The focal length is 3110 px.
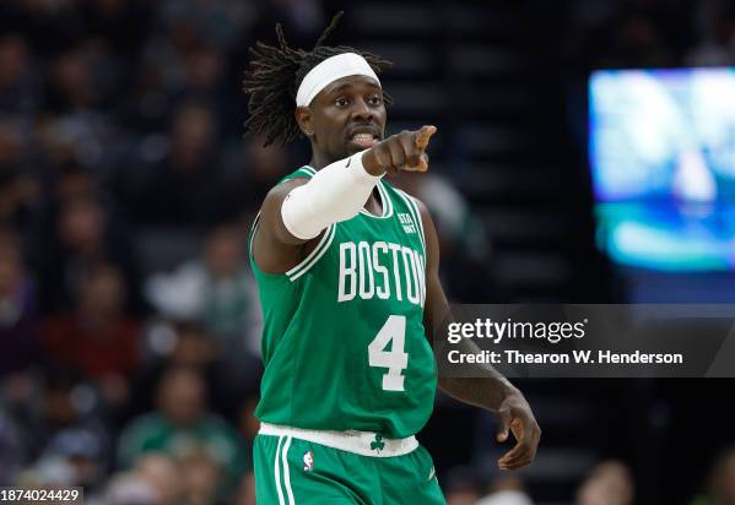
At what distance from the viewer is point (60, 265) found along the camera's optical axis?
20608 millimetres

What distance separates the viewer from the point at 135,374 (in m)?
20.0

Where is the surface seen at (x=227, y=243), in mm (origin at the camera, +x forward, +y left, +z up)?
(20593, 926, 61)

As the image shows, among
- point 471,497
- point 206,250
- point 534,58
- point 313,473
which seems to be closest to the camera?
point 313,473

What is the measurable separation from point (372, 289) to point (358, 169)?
3.21ft

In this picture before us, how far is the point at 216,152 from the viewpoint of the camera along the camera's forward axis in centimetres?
2216

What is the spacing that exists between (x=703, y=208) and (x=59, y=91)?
16.1 feet

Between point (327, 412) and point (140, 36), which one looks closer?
point (327, 412)

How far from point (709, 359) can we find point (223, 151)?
31.2 feet

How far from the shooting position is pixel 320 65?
10.9 m

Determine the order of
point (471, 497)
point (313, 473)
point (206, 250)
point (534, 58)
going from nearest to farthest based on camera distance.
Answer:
point (313, 473), point (471, 497), point (206, 250), point (534, 58)

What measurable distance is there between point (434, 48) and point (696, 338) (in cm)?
1339

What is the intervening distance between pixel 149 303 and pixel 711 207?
4298 mm

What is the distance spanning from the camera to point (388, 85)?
26.4 metres

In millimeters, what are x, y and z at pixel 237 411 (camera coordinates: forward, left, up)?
(19593, 819, -1001)

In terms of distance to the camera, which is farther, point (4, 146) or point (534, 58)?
point (534, 58)

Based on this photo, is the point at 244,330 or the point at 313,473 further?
the point at 244,330

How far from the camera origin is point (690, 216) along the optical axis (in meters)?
22.4

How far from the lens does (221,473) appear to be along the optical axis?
1855 cm

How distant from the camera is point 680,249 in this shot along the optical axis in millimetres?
22439

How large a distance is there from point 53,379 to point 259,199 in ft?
10.5

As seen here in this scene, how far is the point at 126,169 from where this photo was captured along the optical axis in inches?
875

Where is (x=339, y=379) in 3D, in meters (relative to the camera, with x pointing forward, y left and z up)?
(10.03, 0.09, -0.41)
